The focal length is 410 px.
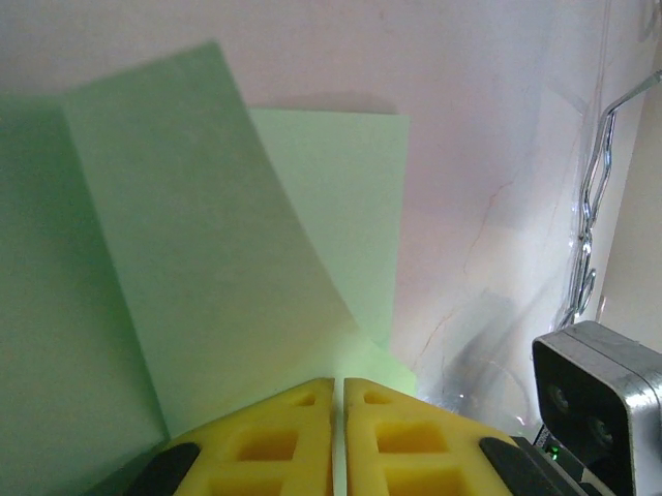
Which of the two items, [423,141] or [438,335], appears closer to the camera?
[423,141]

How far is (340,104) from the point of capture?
0.080m

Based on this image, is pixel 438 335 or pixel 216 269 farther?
pixel 438 335

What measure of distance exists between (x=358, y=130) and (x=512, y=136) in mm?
97

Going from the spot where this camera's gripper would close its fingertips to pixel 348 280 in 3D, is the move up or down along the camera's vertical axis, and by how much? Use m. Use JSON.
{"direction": "up", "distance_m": 0.027}

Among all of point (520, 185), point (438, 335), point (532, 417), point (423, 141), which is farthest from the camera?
point (532, 417)

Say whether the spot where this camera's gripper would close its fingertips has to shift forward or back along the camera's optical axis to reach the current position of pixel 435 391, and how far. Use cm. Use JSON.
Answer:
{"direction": "forward", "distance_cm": 6.0}

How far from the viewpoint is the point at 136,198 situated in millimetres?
54

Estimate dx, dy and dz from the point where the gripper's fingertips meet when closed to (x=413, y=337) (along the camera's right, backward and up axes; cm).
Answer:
(2.4, -3.5, 0.7)

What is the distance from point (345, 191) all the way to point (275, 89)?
27 millimetres

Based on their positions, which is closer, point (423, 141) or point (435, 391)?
point (423, 141)

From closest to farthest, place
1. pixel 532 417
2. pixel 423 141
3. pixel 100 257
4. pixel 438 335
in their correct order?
pixel 100 257, pixel 423 141, pixel 438 335, pixel 532 417

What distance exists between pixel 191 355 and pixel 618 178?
48.1 centimetres

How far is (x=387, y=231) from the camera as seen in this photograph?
4.06 inches

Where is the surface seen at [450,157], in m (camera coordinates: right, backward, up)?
(0.035, -0.120, 0.027)

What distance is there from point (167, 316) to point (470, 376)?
0.156 m

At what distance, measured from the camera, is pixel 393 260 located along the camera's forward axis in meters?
0.108

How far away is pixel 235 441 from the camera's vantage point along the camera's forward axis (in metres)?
0.066

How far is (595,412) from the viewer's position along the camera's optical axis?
132mm

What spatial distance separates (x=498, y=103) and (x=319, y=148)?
9.0 cm

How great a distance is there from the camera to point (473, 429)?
2.62 inches

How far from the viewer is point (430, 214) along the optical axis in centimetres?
11.8

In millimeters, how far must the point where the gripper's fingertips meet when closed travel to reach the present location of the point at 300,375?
12

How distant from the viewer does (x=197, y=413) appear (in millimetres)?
70

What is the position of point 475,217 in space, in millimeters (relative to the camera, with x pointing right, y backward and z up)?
(51, -145, 11)

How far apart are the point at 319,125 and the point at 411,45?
3.5 centimetres

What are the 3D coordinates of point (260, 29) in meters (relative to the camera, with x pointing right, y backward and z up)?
(-0.011, -0.063, 0.034)
